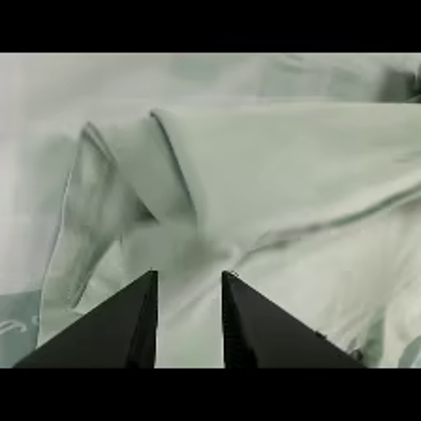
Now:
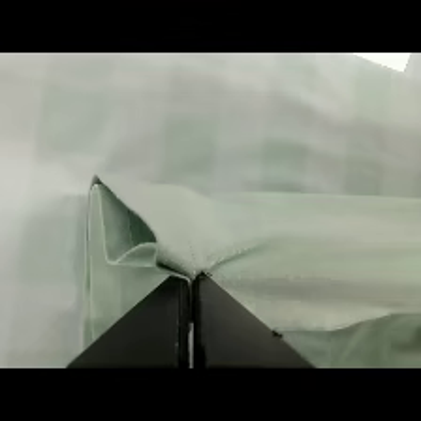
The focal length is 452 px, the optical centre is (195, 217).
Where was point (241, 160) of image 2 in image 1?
out of view
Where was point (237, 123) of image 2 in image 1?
out of view
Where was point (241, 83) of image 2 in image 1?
out of view
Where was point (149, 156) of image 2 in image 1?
out of view
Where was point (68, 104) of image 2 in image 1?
out of view
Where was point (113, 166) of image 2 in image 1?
out of view
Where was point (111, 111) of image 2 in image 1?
out of view
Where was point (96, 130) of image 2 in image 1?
out of view
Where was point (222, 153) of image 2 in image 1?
out of view
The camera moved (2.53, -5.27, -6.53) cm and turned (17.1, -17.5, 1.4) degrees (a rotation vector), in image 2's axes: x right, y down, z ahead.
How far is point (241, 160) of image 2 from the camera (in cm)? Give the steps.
Match in image 1: out of view, so can't triangulate
Estimated depth ≈ 32.7 cm
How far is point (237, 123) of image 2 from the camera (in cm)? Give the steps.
Match in image 1: out of view, so can't triangulate
Estimated depth ≈ 32.7 cm
